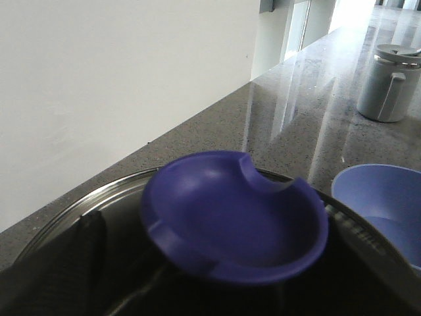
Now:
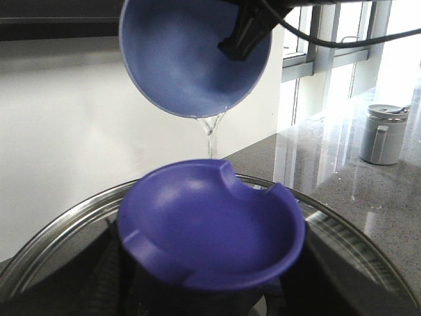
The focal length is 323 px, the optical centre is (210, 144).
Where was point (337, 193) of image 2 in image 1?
[349, 167]
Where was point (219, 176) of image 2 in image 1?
moved
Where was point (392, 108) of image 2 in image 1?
[404, 49]
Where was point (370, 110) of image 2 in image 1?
[380, 52]
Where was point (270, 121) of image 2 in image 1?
[243, 66]
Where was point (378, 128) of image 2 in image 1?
[393, 75]
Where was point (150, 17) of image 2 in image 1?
out of view
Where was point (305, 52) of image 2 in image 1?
out of view
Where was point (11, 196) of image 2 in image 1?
out of view
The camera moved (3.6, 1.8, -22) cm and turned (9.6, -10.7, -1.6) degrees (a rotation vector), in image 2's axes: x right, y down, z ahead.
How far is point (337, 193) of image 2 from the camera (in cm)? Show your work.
In image 1: (349, 167)
Lens distortion: small
Without the rotation = (349, 167) rotated by (-9.6, 10.7, 1.6) degrees = (432, 234)
Shift in x = 432 - 337 = 95 px
Pixels from centre = 432 - 210 = 222 px
Depth = (focal length × move right - pixels from centre × move ahead) / shift = (323 × 3.6 - 222 × (-22)) / 95 = (1162.8 - (-4884)) / 95 = 6046.8 / 95 = 63.7 cm
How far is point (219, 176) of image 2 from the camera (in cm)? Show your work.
In image 1: it moved, so can't triangulate
Depth by eye ≈ 12.4 cm
